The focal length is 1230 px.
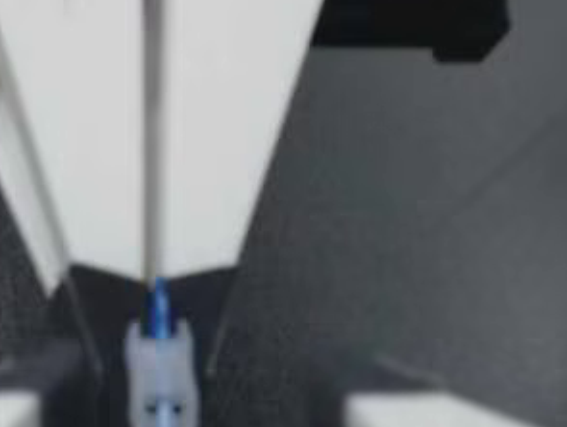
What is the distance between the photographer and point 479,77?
0.419m

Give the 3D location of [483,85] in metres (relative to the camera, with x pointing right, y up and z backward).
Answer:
(0.066, 0.042, -0.417)

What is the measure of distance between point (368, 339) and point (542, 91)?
0.118 meters

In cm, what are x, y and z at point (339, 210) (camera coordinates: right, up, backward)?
(1.7, 0.1, -37.8)

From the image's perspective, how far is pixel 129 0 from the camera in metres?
0.133

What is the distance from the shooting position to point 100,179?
0.448 feet

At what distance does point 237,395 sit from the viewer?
0.338m

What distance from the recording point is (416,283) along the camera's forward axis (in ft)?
1.207

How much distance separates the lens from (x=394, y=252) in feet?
1.223

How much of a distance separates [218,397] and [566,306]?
0.110 m

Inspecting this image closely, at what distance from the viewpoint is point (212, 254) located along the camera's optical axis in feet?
0.469

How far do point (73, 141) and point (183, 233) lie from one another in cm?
1.7

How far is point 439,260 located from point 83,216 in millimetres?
248

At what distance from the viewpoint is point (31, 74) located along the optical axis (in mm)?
132

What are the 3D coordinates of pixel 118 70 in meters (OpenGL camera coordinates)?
(-0.018, 0.016, -0.135)

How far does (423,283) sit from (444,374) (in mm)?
30

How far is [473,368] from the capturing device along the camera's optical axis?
355 mm
